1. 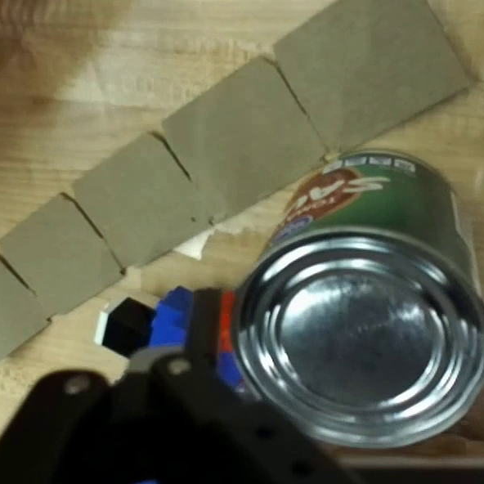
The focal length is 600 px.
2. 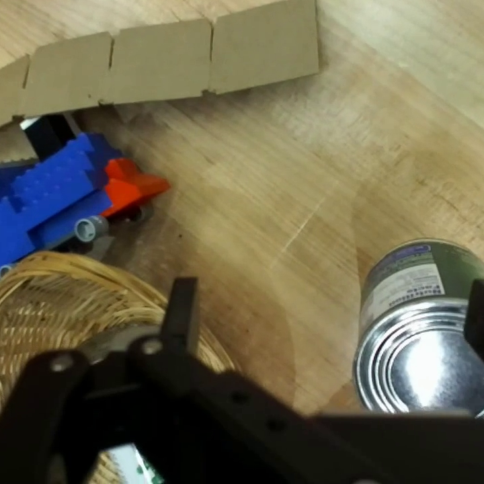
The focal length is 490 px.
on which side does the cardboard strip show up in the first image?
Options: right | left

right

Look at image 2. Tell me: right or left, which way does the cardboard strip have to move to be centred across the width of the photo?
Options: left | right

right

